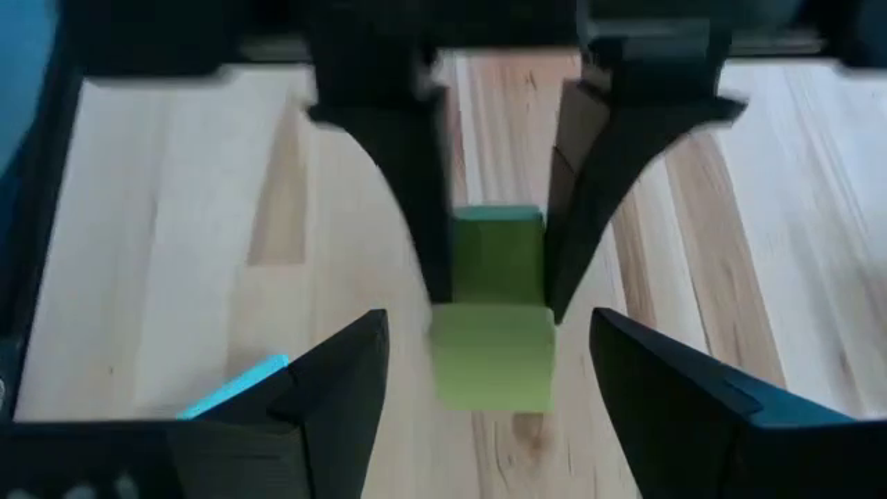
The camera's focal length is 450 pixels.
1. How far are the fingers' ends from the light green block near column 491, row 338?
0.3 cm.
